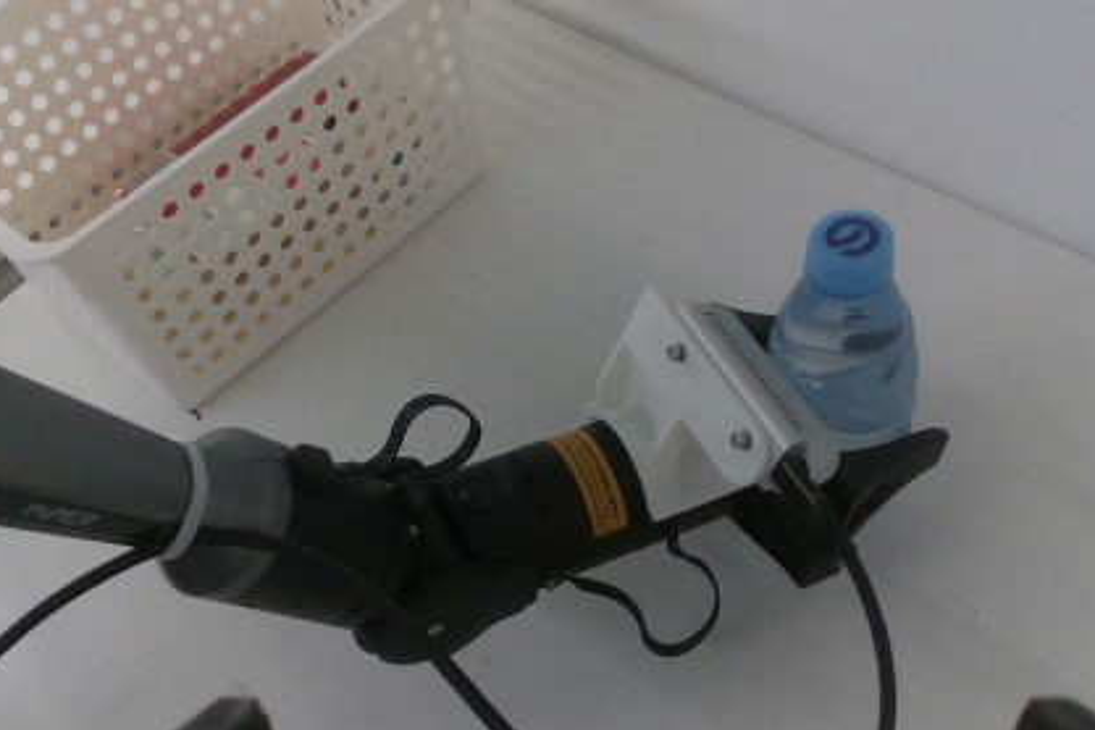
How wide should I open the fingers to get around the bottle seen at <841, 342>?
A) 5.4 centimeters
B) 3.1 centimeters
A)
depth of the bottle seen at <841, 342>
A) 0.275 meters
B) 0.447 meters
B)
